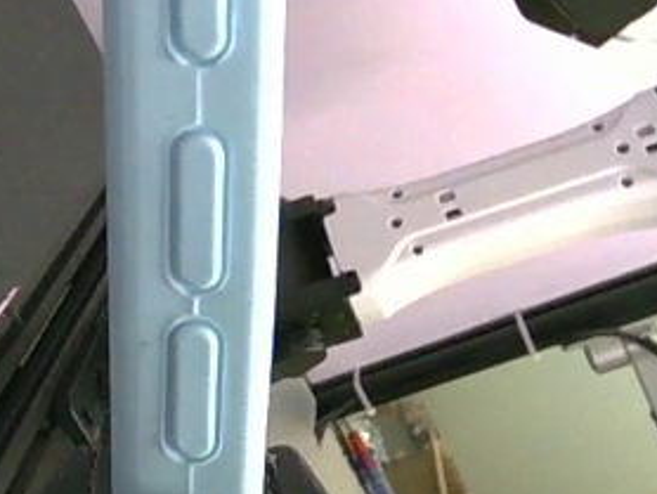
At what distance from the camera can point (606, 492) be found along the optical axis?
129.58 inches

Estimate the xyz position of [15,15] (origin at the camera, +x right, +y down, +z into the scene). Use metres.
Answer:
(-0.211, -0.157, 0.598)

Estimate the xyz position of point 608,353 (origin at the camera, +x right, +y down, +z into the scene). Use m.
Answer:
(0.249, 0.094, 0.900)

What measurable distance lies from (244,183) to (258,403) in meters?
0.018

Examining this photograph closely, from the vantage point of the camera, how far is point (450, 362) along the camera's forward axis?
910 mm

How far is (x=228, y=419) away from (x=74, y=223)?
526 millimetres

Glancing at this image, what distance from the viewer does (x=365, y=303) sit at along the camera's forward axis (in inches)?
19.85

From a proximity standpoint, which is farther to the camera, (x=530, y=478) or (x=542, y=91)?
(x=530, y=478)

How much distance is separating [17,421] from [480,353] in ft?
1.806

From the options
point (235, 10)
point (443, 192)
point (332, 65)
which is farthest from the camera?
point (332, 65)

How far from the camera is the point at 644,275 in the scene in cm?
88.3

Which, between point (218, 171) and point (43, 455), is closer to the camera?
point (218, 171)

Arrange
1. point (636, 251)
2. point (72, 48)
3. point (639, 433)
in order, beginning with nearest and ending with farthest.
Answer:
point (72, 48) < point (636, 251) < point (639, 433)

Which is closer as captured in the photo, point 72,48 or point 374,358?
point 72,48

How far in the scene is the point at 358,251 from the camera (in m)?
0.507

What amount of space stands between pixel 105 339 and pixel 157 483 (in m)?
0.481

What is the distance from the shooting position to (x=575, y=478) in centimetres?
327.4

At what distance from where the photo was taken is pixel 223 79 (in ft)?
0.196

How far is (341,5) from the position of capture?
0.788m

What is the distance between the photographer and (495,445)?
3.223 meters

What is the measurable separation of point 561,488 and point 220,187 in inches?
134.05

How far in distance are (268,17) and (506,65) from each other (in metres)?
0.778

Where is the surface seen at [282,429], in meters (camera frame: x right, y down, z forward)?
(-0.041, 0.151, 0.794)
